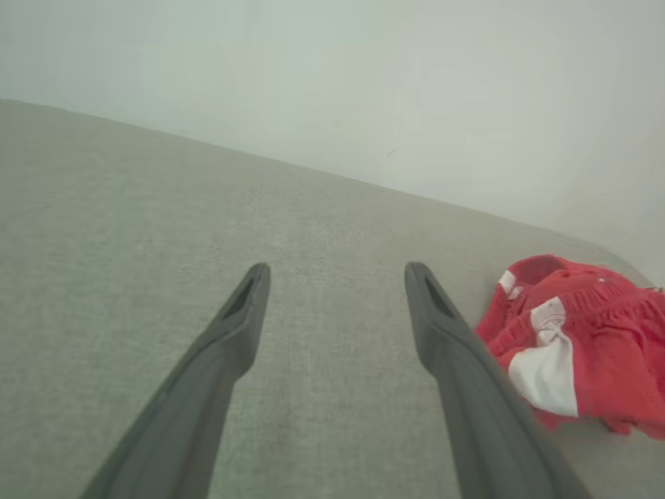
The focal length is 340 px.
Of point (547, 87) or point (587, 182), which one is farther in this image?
point (587, 182)

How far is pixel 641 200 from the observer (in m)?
0.74

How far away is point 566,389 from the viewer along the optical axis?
0.17 m

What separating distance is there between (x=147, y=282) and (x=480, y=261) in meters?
0.31

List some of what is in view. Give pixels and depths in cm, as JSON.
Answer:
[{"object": "garment", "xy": [603, 346], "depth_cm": 18.3}]

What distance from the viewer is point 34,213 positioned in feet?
0.72

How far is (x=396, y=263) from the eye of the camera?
30.1cm

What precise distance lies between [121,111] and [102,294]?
1.441 ft

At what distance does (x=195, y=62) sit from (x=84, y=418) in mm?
493

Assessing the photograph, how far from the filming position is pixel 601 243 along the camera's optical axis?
0.80 m

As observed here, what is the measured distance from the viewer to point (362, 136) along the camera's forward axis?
1.910 ft

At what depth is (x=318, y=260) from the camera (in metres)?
0.27

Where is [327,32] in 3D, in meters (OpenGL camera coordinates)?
(-0.007, 0.310, -0.487)

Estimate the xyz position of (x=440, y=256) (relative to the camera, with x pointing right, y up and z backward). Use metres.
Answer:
(0.108, -0.007, -0.337)

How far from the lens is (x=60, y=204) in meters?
0.23

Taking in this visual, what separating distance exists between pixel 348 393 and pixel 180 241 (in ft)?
0.51

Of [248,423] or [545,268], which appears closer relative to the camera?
[248,423]

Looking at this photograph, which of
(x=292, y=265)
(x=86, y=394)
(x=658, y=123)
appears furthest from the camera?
(x=658, y=123)
